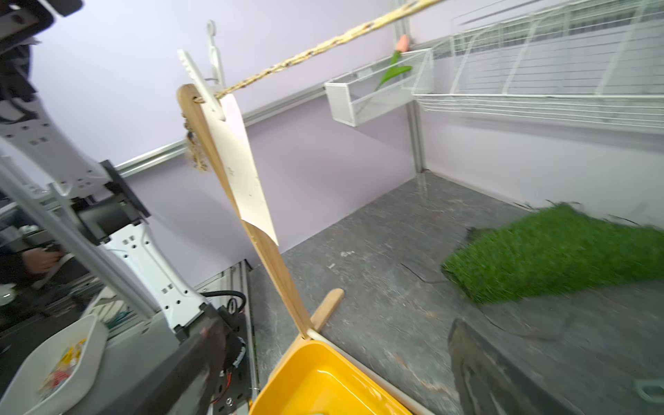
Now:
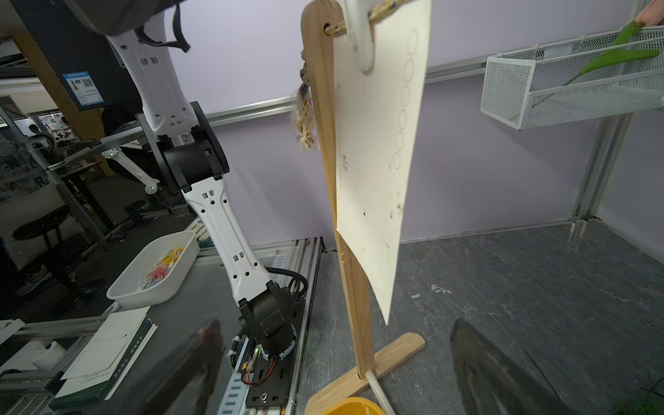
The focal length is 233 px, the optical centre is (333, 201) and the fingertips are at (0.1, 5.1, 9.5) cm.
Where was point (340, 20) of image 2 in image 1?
[200, 96]
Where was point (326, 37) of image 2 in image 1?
[196, 104]
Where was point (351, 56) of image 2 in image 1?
[213, 113]
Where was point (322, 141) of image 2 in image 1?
[212, 164]
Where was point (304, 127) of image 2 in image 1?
[197, 158]
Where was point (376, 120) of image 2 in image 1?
[236, 143]
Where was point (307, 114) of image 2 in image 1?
[197, 149]
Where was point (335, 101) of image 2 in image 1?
[213, 138]
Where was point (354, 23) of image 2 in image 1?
[207, 98]
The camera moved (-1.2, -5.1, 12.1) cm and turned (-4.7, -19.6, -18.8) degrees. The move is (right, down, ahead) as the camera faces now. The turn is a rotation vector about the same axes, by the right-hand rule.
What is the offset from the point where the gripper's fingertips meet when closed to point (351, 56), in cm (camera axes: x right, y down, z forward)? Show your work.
Match in image 1: (213, 113)
Lens distortion: small
With the camera's turn undone = (213, 113) rotated by (4.7, 19.6, 18.8) degrees = (333, 79)
Shift in y = 79 - 56 = 23 px
Pixels from centre = 79 - 201 = -122 px
Depth = (focal length * move down - pixels from centre * move ahead) / shift = (233 * (-5.1) - (-122) * 12.1) / 23 = (-1188.3 - (-1476.2)) / 23 = 287.9 / 23 = 12.5 cm
Right of the camera ~ 1.0 cm
Down from the camera ~ -7.2 cm
Offset = (right, down, depth) - fingertips = (1.0, -7.2, 12.5) - (0.1, 5.1, 9.5) = (0.9, -12.3, 3.0) cm
If I closed now, would that point be between the fingertips? no
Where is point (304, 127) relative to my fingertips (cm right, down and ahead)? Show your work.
Match in image 1: (197, 158)
Lens distortion: small
With the camera's turn undone = (197, 158) rotated by (4.7, 19.6, 18.8) degrees = (307, 118)
Shift in y = 118 - 127 = -9 px, too small to triangulate
Estimated depth ~ 18.6 cm
Right of the camera ~ -2.3 cm
Down from the camera ~ -5.5 cm
Offset = (right, down, depth) - fingertips = (-2.3, -5.5, 18.6) - (0.1, 5.1, 9.5) = (-2.4, -10.6, 9.1) cm
If I closed now, would that point be between the fingertips? no
